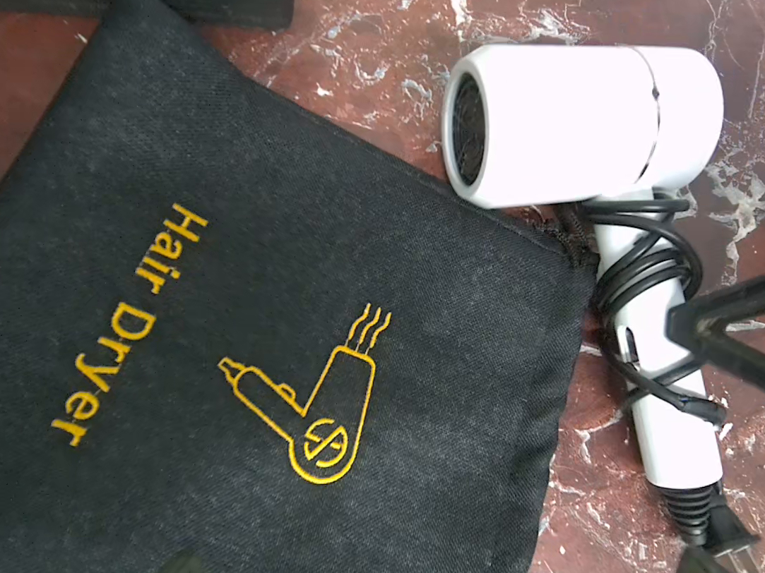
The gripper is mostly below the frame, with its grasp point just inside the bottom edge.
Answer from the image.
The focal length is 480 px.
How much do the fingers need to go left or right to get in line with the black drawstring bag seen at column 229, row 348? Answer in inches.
left: 3.3 inches
